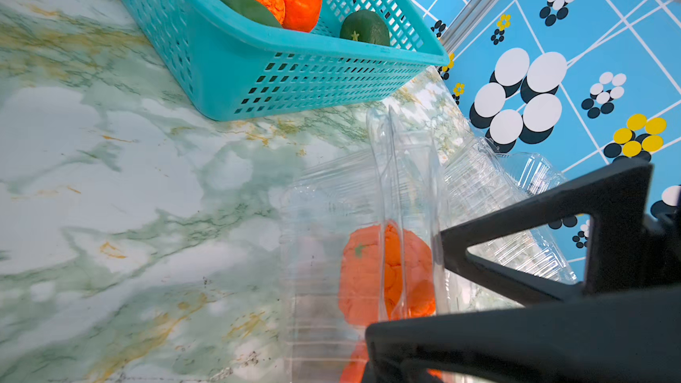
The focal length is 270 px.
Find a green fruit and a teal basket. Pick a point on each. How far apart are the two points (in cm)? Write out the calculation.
Green fruit: pixel (365, 28), depth: about 35.8 cm
Teal basket: pixel (248, 70), depth: about 17.5 cm
Difference in the image plane: about 16.6 cm
Depth difference = 35.8 - 17.5 = 18.3 cm
Straight-line distance = sqrt(difference in the image plane^2 + depth difference^2) = sqrt(16.6^2 + 18.3^2) = 24.7 cm
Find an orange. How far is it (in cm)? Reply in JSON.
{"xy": [296, 22], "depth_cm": 31.7}
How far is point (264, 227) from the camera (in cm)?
21.0
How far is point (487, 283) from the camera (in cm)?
12.3
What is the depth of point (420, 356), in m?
0.066
